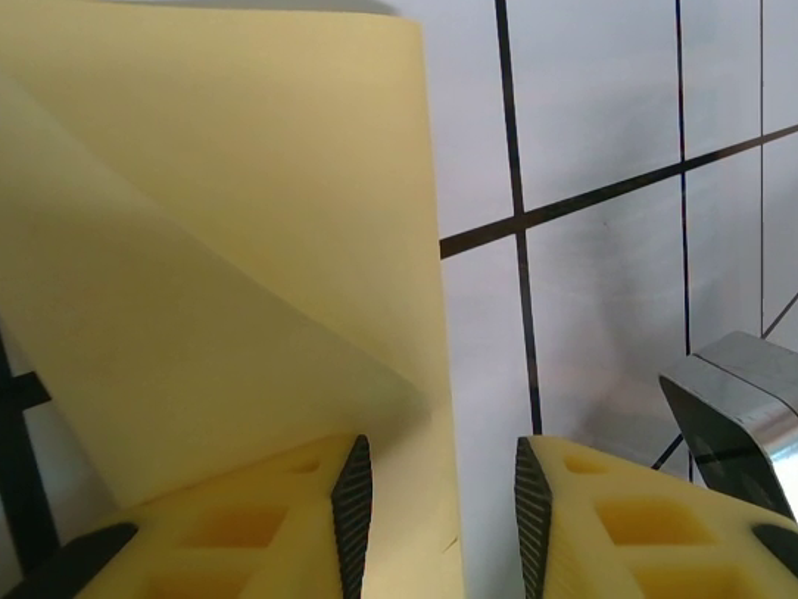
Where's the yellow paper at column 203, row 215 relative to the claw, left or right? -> Left
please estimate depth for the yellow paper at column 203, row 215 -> 7.7 cm
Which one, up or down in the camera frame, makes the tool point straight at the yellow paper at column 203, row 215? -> Up
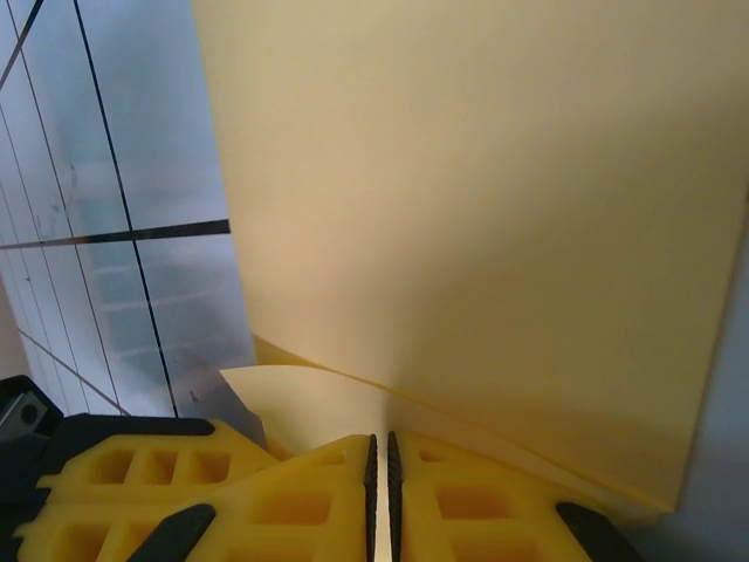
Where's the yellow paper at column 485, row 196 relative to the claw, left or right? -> Right
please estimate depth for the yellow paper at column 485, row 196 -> 6.6 cm
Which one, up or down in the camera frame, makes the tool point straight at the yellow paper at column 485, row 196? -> Up
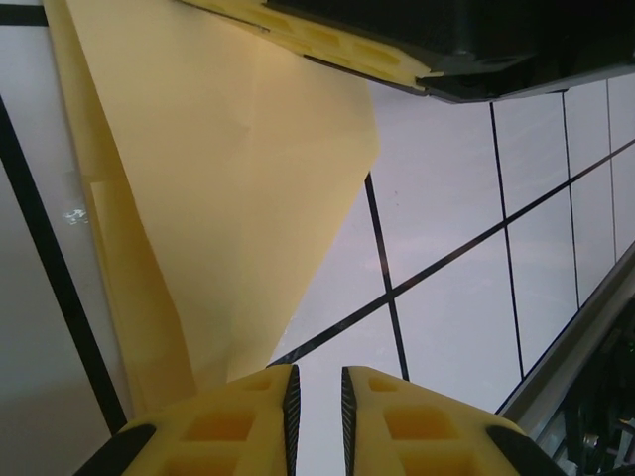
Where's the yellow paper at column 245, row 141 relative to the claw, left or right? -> Left
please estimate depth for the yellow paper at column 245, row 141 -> 11.1 cm
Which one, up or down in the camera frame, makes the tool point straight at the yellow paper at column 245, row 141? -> Up
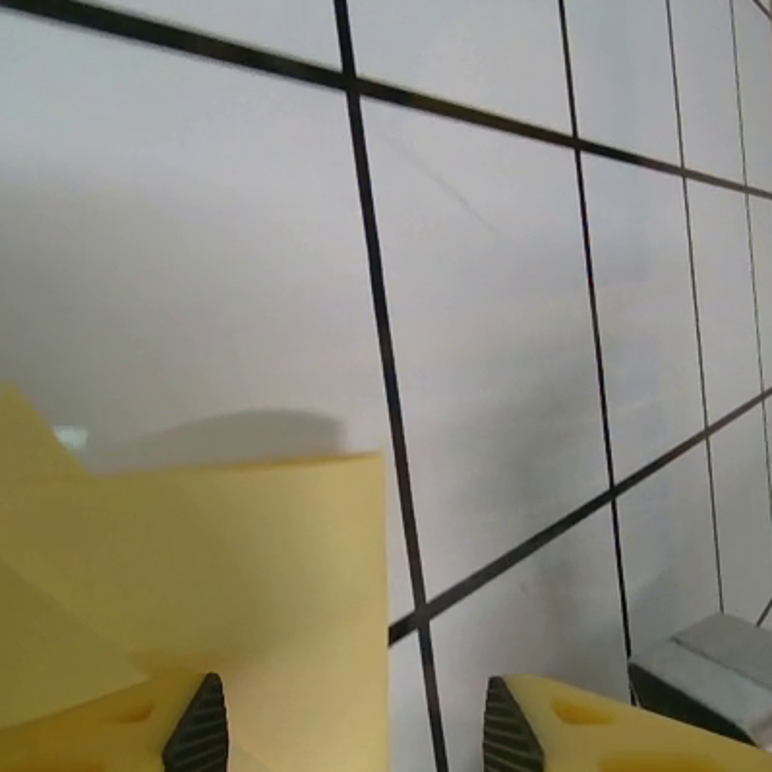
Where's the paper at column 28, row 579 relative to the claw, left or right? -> Left
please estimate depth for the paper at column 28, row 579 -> 9.1 cm
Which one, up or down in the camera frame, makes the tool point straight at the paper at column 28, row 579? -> Up
